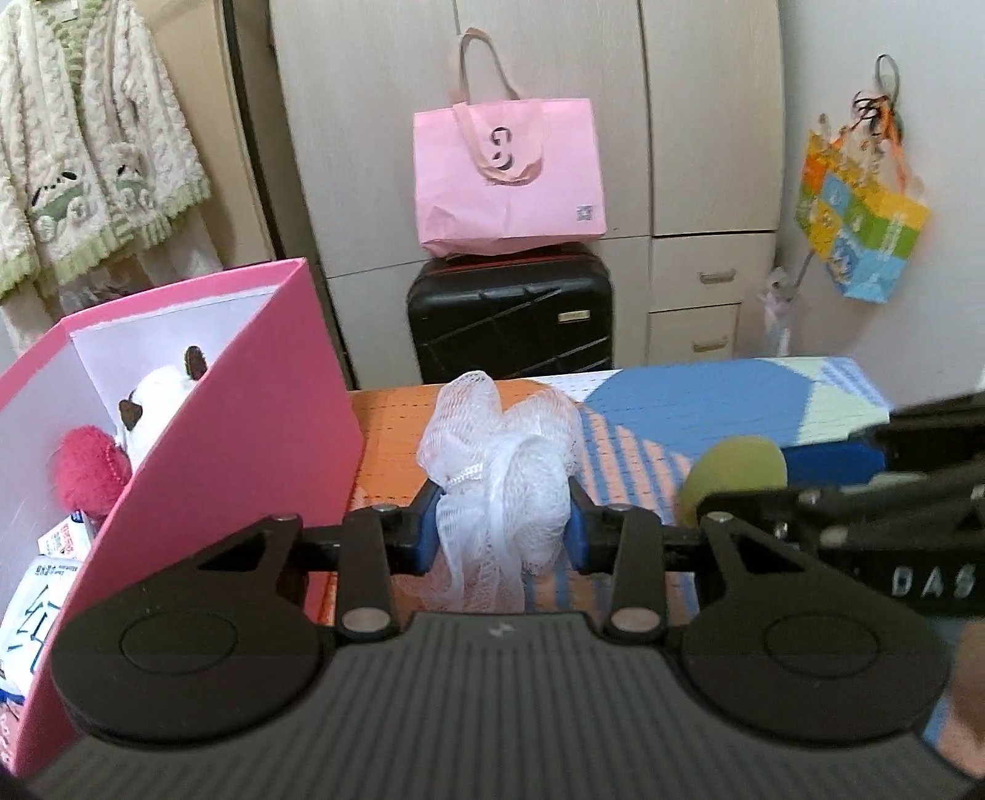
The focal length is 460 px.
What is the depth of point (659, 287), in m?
0.98
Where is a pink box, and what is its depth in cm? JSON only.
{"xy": [204, 431], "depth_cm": 10.9}
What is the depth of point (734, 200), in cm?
86.3
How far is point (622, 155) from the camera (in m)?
0.80
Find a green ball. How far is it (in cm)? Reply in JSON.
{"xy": [736, 471], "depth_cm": 14.6}
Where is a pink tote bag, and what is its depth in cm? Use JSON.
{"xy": [508, 179], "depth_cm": 70.6}
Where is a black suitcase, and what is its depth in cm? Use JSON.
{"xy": [511, 314], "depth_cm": 73.5}
